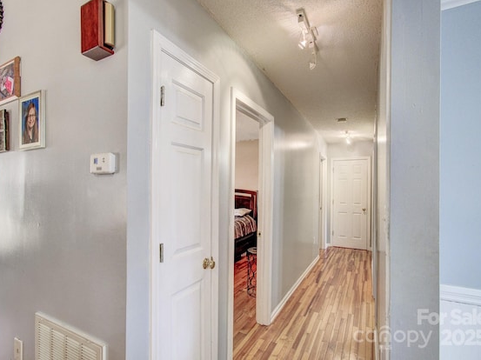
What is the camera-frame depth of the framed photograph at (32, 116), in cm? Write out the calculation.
Edges: (32, 92), (32, 149)
Real size parallel to the image plane ≈ 30.8 cm
Size in pixels = 149 - 92 = 57 px
Focal length ≈ 250 px
Distance from the camera = focal length · real size / size in pixels = 250 · 30.8 / 57 = 135.1 cm
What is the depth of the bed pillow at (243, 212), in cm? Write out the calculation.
Edges: (234, 211), (251, 211)
Real size parallel to the image plane ≈ 36.3 cm
Size in pixels = 251 - 234 = 17 px
Distance from the camera = focal length · real size / size in pixels = 250 · 36.3 / 17 = 533.8 cm
